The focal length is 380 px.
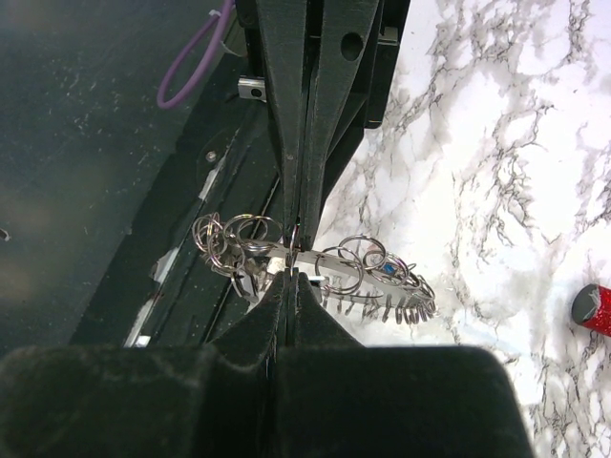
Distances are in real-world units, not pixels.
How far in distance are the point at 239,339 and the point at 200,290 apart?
30.8cm

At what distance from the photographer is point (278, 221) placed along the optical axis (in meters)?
0.392

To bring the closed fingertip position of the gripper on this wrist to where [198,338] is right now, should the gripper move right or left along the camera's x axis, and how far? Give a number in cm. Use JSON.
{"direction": "left", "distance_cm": 10.1}

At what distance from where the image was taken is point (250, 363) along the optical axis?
0.219 ft

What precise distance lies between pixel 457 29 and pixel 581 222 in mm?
264

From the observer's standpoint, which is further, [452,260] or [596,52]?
[596,52]

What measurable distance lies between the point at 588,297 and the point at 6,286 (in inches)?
22.16

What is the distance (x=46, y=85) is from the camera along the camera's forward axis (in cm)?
46.1

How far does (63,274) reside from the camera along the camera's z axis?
387 millimetres

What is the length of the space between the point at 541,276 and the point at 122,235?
0.424 m

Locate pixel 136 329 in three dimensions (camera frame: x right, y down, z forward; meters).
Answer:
(-0.168, 0.097, 0.365)

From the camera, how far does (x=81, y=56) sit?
1.540 feet

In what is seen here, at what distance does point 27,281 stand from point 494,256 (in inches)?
18.78

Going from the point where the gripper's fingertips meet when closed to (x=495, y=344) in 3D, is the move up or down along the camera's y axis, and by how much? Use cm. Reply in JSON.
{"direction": "down", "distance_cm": 8.5}

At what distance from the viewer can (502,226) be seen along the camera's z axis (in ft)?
1.221

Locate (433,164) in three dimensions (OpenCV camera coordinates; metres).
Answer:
(0.133, -0.070, 0.397)

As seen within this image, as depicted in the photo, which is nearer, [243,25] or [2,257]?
[243,25]

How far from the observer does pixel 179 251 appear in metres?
0.385

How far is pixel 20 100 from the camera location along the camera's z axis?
0.456 metres

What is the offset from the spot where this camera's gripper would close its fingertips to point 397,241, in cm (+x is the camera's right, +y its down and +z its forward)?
(9.6, -0.9, 22.6)

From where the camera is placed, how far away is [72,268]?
1.274 feet

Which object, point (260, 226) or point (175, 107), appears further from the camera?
point (175, 107)

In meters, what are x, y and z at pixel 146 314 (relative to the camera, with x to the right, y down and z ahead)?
(-0.160, 0.082, 0.369)

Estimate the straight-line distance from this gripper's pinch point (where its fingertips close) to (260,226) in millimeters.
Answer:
249

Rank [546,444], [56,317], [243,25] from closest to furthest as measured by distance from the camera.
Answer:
1. [243,25]
2. [546,444]
3. [56,317]

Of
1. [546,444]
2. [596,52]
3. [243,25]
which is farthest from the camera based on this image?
[596,52]

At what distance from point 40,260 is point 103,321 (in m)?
0.103
